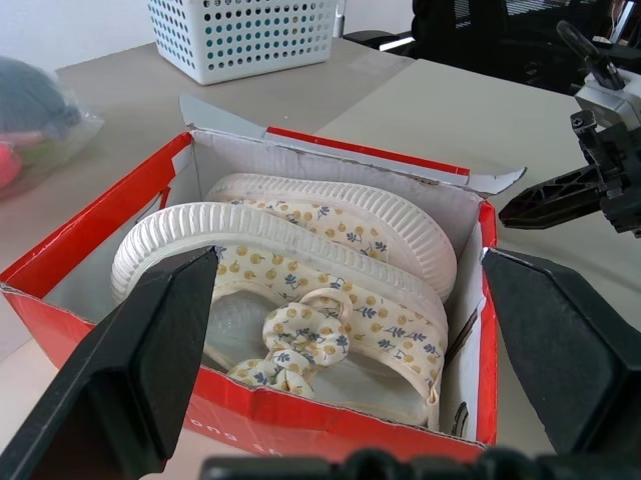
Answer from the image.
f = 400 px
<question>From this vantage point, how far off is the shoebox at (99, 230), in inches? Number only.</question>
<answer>8.2</answer>
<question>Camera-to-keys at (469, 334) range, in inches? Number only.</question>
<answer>Not in the image.</answer>
